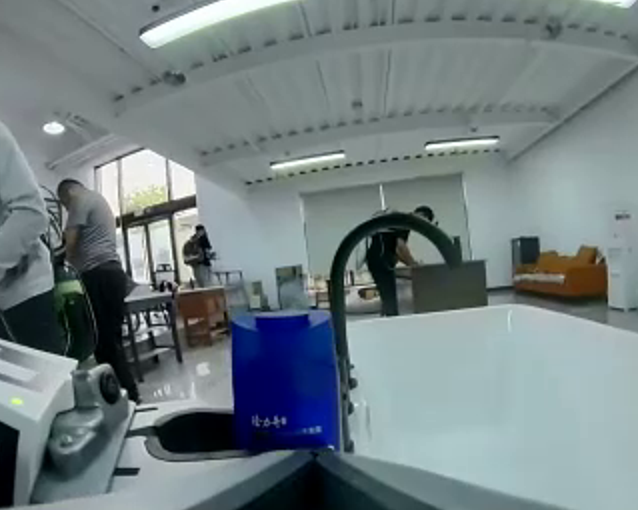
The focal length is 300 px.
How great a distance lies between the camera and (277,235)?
551.2 centimetres

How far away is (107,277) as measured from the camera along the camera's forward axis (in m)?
1.698

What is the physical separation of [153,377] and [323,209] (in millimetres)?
3974

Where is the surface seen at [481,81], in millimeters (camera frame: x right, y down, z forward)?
(1951, -2184, 3279)

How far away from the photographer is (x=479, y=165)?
516.8 centimetres

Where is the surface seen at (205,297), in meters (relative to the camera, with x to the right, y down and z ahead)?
(-1.495, 0.525, 3.768)

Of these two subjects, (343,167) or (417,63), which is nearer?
(417,63)

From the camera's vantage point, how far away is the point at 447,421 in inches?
39.08

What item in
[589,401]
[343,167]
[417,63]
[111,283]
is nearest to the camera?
[589,401]

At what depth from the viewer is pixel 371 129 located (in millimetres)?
4296

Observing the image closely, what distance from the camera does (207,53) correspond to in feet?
8.163

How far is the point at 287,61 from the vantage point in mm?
2539

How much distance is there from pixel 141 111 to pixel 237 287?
3489 mm

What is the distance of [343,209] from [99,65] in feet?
13.627

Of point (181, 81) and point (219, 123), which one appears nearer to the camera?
point (181, 81)

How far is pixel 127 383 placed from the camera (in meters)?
1.772

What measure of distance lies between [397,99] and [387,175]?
1.765 m
